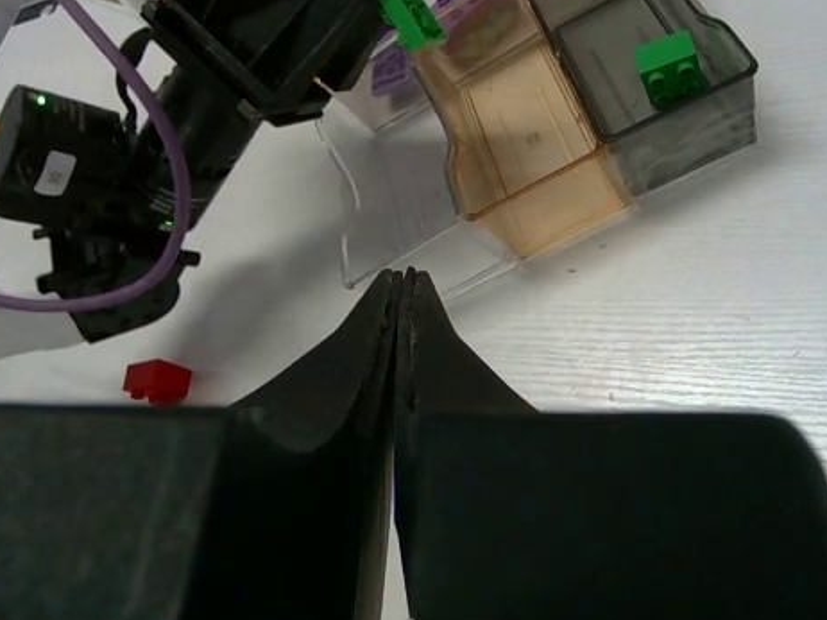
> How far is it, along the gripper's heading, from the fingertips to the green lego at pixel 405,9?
20.7 centimetres
